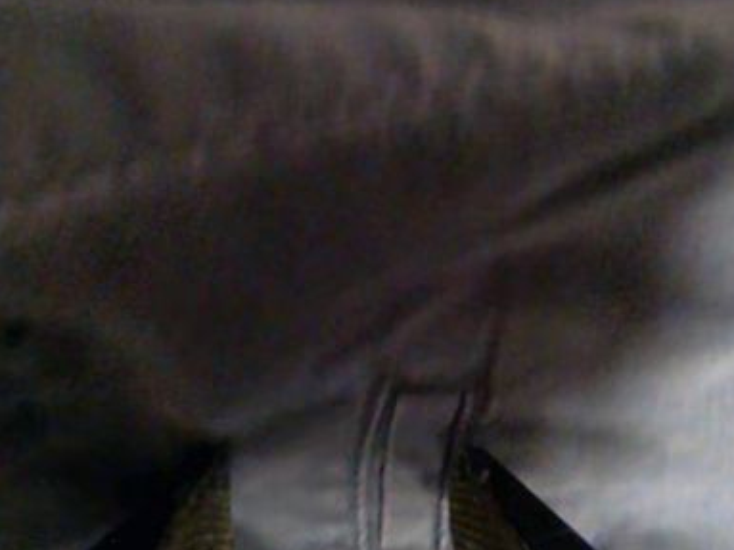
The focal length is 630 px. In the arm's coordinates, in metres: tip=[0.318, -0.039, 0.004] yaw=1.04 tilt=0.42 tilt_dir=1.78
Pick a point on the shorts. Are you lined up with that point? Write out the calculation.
Shorts: pixel (374, 299)
Spot straight below the gripper: (328, 473)
Gap right in the image ≈ 0.009 m
Gap up in the image ≈ 0.026 m
Image right, in the arm's axes = (cos(yaw), sin(yaw)) = (cos(1.04), sin(1.04)) = (0.506, 0.862)
Image up, in the arm's axes = (-sin(yaw), cos(yaw)) = (-0.862, 0.506)
Move = gap right * image right + gap up * image up = 0.009 * (0.506, 0.862) + 0.026 * (-0.862, 0.506) = (-0.018, 0.021) m
Goal = tip + move = (0.318, -0.039) + (-0.018, 0.021) = (0.300, -0.018) m
Length of the move = sqrt((-0.018)^2 + 0.021^2) = 0.028 m
Lined up (within 0.02 m)? 0.028 >= 0.02, so no
